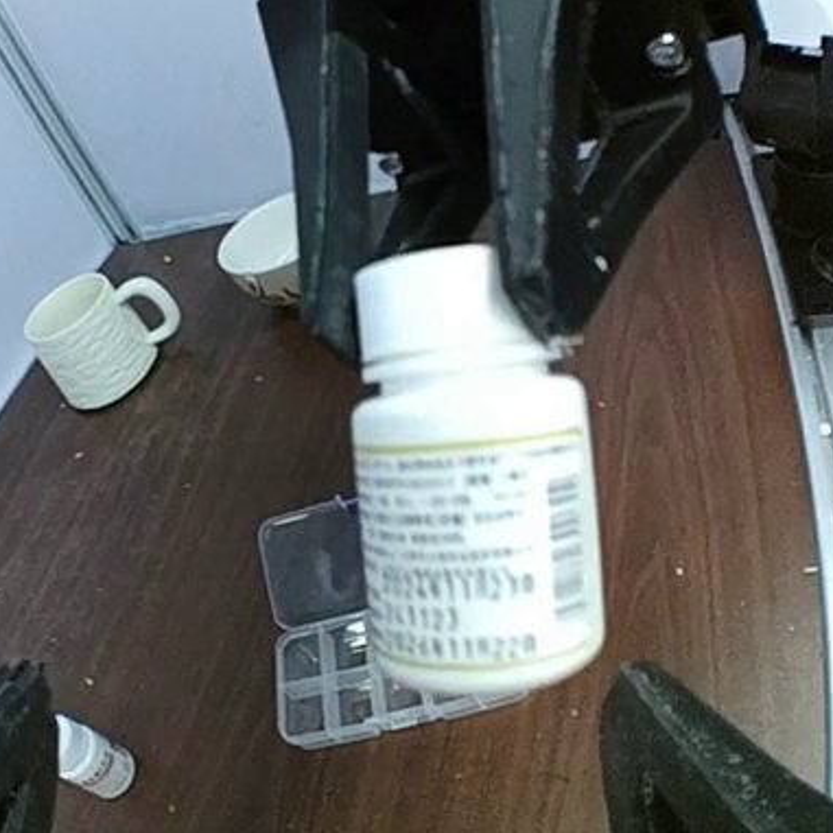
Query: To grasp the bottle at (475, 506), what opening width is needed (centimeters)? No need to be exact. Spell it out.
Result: three centimetres
